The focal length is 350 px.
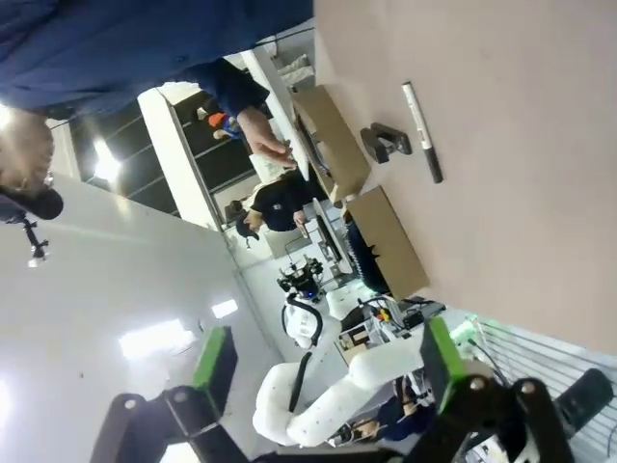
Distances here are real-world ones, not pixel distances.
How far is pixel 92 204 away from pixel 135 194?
3.66 metres

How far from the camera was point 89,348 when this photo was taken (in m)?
2.06

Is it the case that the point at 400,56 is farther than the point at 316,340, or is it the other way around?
the point at 316,340

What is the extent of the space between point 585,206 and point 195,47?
627 mm

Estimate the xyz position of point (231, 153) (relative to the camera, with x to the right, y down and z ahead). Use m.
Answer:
(-1.519, -1.676, 6.595)

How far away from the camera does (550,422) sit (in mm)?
70

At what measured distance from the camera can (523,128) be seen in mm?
236

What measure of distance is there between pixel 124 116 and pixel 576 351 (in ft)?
24.59

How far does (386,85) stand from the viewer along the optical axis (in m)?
0.45

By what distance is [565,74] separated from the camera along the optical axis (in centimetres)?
16.3

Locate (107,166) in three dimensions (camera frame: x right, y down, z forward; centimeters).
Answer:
(-387.9, -139.2, 580.3)

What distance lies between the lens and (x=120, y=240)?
305.4cm

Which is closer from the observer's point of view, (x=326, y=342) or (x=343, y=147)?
(x=343, y=147)

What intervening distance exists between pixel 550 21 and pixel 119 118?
7.50 m

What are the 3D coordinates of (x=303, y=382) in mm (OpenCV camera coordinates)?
(-18, 481, 1089)

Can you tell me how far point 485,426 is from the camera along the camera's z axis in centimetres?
8.1

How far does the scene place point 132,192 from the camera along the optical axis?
20.105ft

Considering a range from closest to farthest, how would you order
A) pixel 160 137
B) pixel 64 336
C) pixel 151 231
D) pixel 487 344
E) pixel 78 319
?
pixel 487 344
pixel 64 336
pixel 78 319
pixel 151 231
pixel 160 137

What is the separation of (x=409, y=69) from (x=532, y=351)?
2.099 ft

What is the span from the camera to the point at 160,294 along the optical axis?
11.198ft

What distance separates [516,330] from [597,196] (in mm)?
612

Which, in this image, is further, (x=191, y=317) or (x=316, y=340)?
(x=191, y=317)

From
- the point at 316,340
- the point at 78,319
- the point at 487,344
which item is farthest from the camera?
the point at 78,319
